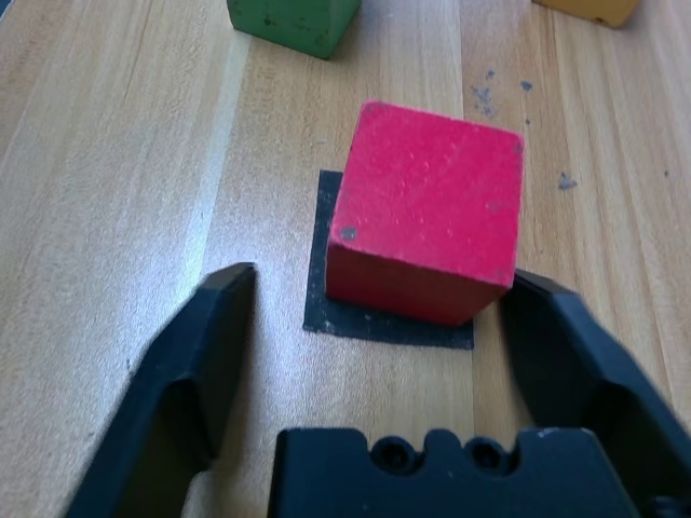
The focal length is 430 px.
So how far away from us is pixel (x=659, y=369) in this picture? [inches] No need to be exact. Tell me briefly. The distance between the lens and pixel (x=659, y=369) is 5 in.
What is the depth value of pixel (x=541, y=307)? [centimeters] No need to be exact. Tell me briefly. The range from the camera to pixel (x=541, y=307) is 11 cm.
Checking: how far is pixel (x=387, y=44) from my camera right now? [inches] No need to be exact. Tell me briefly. The camera is separated from pixel (x=387, y=44) by 7 in.
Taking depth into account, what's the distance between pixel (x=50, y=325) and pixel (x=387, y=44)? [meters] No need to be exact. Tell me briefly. Going straight from pixel (x=50, y=325) to pixel (x=387, y=44) covers 0.15 m.
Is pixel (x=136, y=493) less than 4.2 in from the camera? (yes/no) yes
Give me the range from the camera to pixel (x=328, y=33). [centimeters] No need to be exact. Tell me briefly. In camera coordinates, pixel (x=328, y=33) has a depth of 15 cm.
